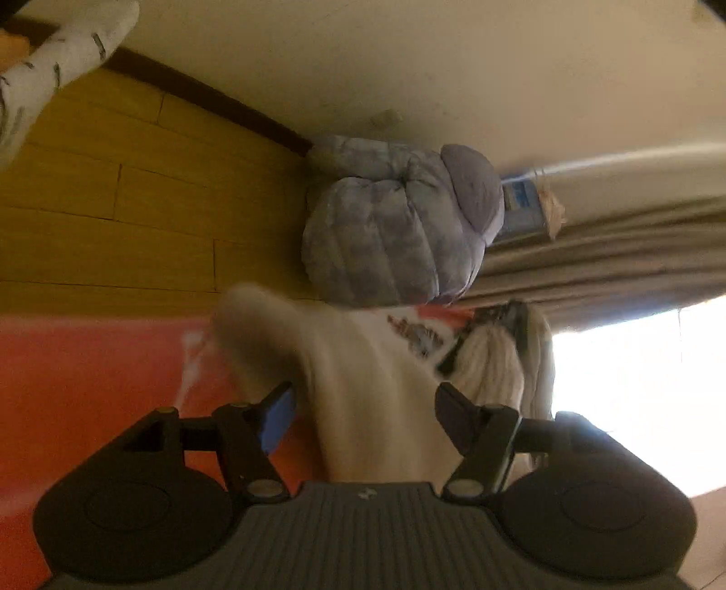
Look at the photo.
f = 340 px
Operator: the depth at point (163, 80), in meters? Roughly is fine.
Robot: approximately 0.67 meters
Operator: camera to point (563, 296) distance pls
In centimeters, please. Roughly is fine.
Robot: approximately 147 centimeters
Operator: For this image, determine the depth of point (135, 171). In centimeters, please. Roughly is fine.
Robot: approximately 66 centimeters
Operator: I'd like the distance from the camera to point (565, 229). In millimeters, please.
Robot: approximately 1512 millimeters
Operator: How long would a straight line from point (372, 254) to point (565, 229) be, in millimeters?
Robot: approximately 1326 millimeters
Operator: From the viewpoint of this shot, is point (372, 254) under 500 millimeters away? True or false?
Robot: false
